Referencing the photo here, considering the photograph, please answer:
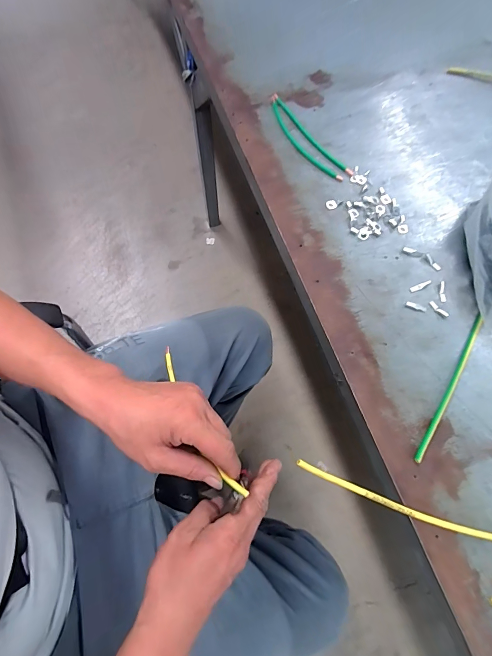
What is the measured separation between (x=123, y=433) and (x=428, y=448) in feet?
1.071

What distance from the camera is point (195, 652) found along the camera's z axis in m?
0.393

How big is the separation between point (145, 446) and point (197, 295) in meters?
0.861

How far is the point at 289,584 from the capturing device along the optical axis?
466 mm

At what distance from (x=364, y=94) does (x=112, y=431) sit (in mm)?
657

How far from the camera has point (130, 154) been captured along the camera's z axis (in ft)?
4.276

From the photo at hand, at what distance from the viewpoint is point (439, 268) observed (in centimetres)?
45.8

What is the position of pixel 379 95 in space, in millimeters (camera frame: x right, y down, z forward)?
(231, -403, 580)

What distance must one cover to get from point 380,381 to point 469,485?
0.141m

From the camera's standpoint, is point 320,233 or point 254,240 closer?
point 320,233

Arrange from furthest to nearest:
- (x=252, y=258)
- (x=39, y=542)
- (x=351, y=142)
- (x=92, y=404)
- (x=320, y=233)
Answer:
(x=252, y=258) > (x=351, y=142) > (x=320, y=233) > (x=39, y=542) > (x=92, y=404)

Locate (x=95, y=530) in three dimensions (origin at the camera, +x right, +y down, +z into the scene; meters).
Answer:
(-0.177, 0.238, 0.394)

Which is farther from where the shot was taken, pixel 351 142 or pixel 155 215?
pixel 155 215

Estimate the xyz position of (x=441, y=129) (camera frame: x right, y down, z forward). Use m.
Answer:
(0.322, -0.328, 0.552)

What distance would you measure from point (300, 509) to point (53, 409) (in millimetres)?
741

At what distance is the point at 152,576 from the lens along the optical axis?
294 millimetres

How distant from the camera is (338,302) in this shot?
43.6 cm

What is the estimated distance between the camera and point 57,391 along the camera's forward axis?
317 millimetres

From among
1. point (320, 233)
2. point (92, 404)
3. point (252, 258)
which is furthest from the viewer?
point (252, 258)

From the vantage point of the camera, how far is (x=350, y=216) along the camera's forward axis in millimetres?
480

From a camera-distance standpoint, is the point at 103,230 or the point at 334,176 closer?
the point at 334,176

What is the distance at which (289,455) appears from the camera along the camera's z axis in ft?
3.117

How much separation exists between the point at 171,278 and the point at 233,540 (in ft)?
3.090
